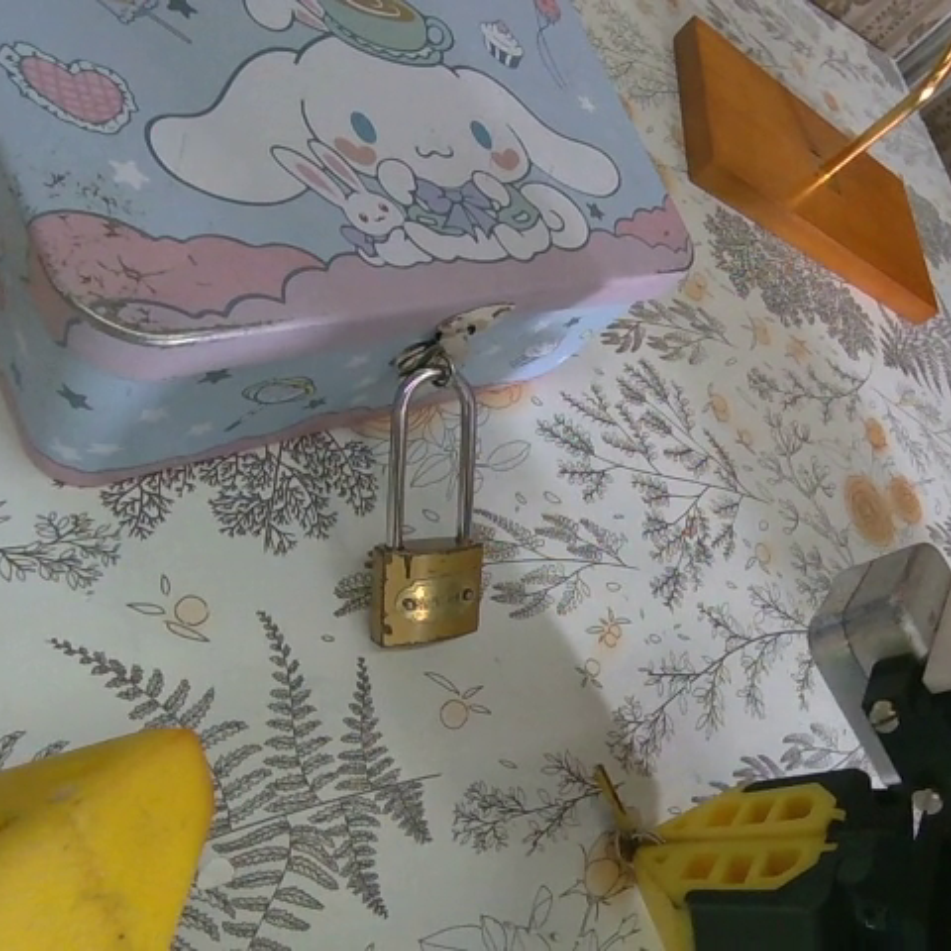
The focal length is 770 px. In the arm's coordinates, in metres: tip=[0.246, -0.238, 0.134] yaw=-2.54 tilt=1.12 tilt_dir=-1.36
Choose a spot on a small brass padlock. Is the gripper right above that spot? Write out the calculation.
Small brass padlock: pixel (426, 587)
Going straight down, the gripper lands at: (273, 835)
Offset right in the image ≈ 0.023 m
Offset up in the image ≈ 0.060 m
Image right, in the arm's axes = (cos(yaw), sin(yaw)) = (cos(-2.54), sin(-2.54)) = (-0.824, -0.566)
Image up, in the arm's axes = (-sin(yaw), cos(yaw)) = (0.566, -0.824)
Move = offset right * image right + offset up * image up = 0.023 * (-0.824, -0.566) + 0.060 * (0.566, -0.824) = (0.015, -0.062) m
Target = tip + move = (0.246, -0.238) + (0.015, -0.062) = (0.261, -0.300) m
Distance to move = sqrt(0.015^2 + (-0.062)^2) = 0.064 m
Lined up (within 0.02 m)? 0.064 >= 0.02, so no
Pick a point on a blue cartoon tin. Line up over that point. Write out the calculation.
Blue cartoon tin: pixel (296, 179)
Going straight down, the gripper lands at: (273, 835)
Offset right in the image ≈ -0.043 m (measured in the arm's xy plane; from this camera angle, the point appears right of the landing spot)
Offset up in the image ≈ 0.113 m
Image right, in the arm's axes = (cos(yaw), sin(yaw)) = (cos(-2.54), sin(-2.54)) = (-0.824, -0.566)
Image up, in the arm's axes = (-sin(yaw), cos(yaw)) = (0.566, -0.824)
Move = offset right * image right + offset up * image up = -0.043 * (-0.824, -0.566) + 0.113 * (0.566, -0.824) = (0.099, -0.069) m
Target = tip + move = (0.246, -0.238) + (0.099, -0.069) = (0.345, -0.307) m
Distance to move = sqrt(0.099^2 + (-0.069)^2) = 0.121 m
Lined up before the move (within 0.02 m)? 0.121 >= 0.02, so no
